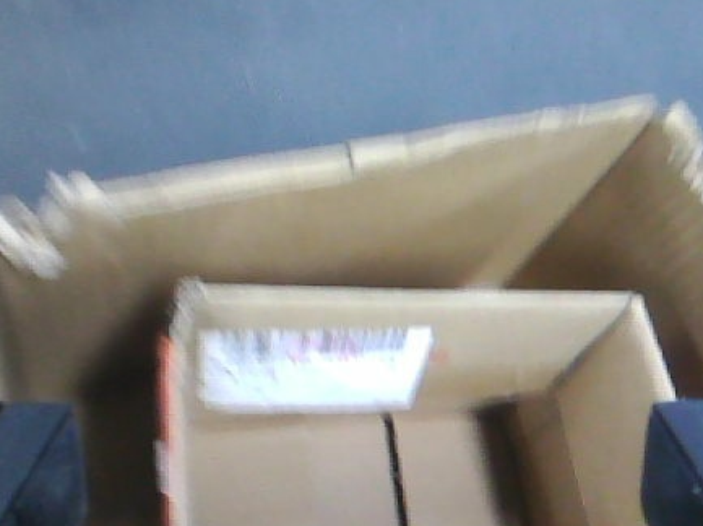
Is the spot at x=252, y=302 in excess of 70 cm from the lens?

No.

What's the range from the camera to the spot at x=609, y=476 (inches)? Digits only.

13.5

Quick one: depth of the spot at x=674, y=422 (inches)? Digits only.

3.6

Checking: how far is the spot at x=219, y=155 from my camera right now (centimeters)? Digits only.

48.8

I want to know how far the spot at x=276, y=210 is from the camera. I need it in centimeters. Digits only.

27.6

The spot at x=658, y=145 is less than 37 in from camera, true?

Yes.

